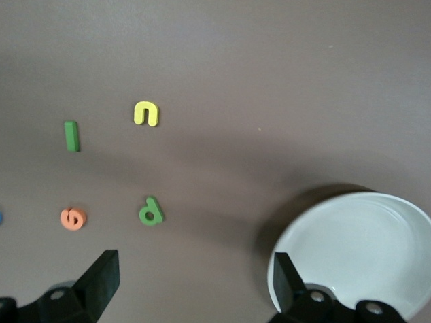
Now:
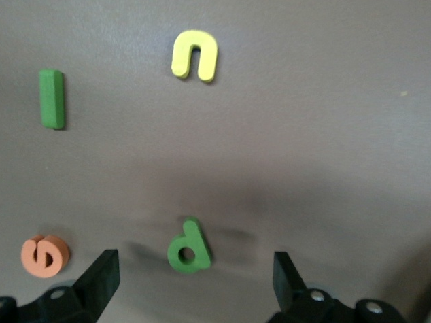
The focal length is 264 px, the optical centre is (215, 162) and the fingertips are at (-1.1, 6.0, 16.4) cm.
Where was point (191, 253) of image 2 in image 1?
[151, 215]
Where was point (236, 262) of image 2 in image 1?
[177, 218]
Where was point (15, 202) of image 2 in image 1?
[54, 190]
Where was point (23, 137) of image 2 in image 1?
[56, 156]
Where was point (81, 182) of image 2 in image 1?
[90, 179]
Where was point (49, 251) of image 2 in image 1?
[76, 216]
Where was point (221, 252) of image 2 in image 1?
[169, 213]
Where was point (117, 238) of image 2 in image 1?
[111, 207]
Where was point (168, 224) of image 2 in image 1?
[138, 200]
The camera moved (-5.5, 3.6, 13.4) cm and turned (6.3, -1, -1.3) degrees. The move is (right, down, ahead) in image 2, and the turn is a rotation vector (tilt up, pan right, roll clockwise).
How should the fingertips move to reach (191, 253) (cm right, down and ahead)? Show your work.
Match in image 1: (151, 215)
Lens distortion: small
Corrected for the turn = (151, 215) rotated by (-6.3, 1, 1.3) degrees = (153, 244)
Shift in x = 153 - 191 = -38 px
Pixels from centre = 153 - 215 = -62 px
Depth = (focal length · move right - pixels from centre · move ahead) / shift = (264 · (-5.5) - (-62) · 13.4) / (-38) = (-1452 - (-830.8)) / (-38) = -621.2 / (-38) = 16.3 cm
Right of the camera = (x - centre x) · depth / focal length = (191 - 215) · 16.3 / 264 = -1.5 cm
Down from the camera = (y - centre y) · depth / focal length = (253 - 162) · 16.3 / 264 = 5.6 cm
Offset = (right, down, depth) - fingertips = (-1.5, 5.6, 16.3) - (-1.1, 6.0, 16.4) = (-0.4, -0.4, -0.1) cm
Between the fingers? yes
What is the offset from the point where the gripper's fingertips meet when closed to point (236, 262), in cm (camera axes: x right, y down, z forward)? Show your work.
Match in image 1: (177, 218)
Lens distortion: small
Corrected for the turn = (177, 218) rotated by (-6.3, 1, 1.3) degrees = (179, 248)
Shift in x = 179 - 236 = -57 px
Pixels from centre = 179 - 215 = -36 px
Depth = (focal length · move right - pixels from centre · move ahead) / shift = (264 · (-5.5) - (-36) · 13.4) / (-57) = (-1452 - (-482.4)) / (-57) = -969.6 / (-57) = 17.0 cm
Right of the camera = (x - centre x) · depth / focal length = (236 - 215) · 17.0 / 264 = 1.4 cm
Down from the camera = (y - centre y) · depth / focal length = (262 - 162) · 17.0 / 264 = 6.4 cm
Offset = (right, down, depth) - fingertips = (1.4, 6.4, 17.0) - (-1.1, 6.0, 16.4) = (2.5, 0.4, 0.6) cm
Between the fingers? maybe
